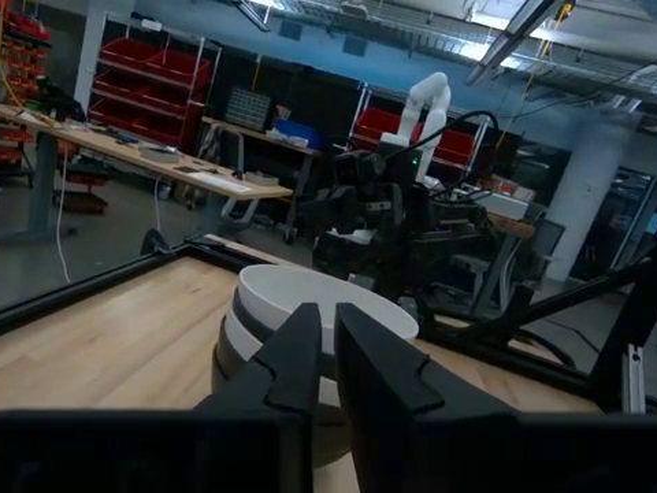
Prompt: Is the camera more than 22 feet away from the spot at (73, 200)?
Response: no

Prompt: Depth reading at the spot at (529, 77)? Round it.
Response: 15 feet

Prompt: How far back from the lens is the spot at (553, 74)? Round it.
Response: 14 feet

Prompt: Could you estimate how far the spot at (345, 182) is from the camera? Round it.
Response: 2 feet

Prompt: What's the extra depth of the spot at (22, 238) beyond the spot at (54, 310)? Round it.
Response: 6 feet

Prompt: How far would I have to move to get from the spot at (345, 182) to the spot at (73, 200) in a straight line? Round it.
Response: 10 feet

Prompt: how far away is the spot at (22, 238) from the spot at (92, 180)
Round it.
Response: 3 feet

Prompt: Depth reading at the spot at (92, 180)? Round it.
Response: 11 feet

